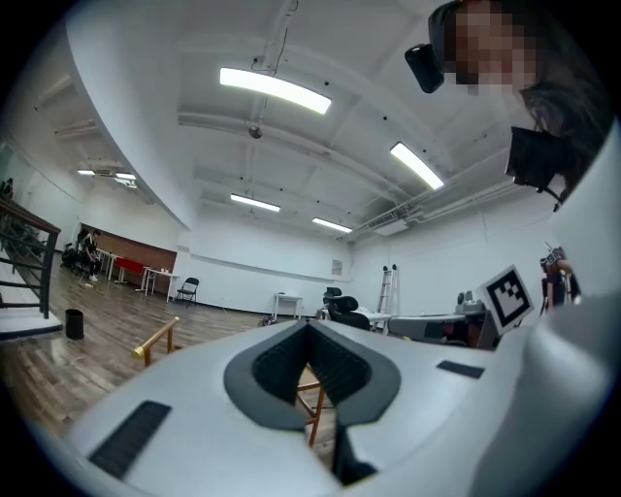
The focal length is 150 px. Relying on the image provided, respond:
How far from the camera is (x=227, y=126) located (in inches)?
76.70

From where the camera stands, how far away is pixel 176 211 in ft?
8.549

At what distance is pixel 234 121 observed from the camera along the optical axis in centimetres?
181.2

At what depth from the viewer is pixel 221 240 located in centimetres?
417.1

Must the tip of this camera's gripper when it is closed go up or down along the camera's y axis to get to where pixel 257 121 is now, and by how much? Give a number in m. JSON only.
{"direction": "up", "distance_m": 2.201}

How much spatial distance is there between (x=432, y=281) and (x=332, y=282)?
331.0cm

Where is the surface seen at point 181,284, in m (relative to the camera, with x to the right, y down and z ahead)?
(-3.730, 1.067, 3.463)

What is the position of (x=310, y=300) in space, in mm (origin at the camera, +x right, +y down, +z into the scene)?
(75, 1811, 4956)

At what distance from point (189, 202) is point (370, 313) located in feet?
15.735

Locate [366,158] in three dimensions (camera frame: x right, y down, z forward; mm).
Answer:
(1168, -1834, 2601)

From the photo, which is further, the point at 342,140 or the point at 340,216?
the point at 340,216

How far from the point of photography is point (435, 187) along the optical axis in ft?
6.406

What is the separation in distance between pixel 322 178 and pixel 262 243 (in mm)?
2750

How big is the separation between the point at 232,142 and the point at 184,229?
302.9 cm

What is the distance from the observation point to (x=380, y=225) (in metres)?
3.768

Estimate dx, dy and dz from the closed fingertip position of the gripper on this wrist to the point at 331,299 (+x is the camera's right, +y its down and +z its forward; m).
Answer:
(0.182, 0.375, 1.079)

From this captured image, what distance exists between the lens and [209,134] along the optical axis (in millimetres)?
2084

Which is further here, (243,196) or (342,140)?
(243,196)

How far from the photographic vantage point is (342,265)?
5601 mm

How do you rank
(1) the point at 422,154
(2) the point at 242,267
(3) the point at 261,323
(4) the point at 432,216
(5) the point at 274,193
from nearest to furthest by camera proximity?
(1) the point at 422,154 → (4) the point at 432,216 → (3) the point at 261,323 → (5) the point at 274,193 → (2) the point at 242,267

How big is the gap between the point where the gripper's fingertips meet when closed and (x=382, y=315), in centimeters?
230.8

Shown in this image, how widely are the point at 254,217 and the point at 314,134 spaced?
3261 millimetres

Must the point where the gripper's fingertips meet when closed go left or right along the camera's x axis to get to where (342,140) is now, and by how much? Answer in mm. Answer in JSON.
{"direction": "right", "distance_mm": 606}

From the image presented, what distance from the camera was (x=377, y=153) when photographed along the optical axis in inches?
95.78

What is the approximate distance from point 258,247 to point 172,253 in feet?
9.077

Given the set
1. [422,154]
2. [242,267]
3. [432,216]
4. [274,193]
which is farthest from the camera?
[242,267]

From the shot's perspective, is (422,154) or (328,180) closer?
(422,154)
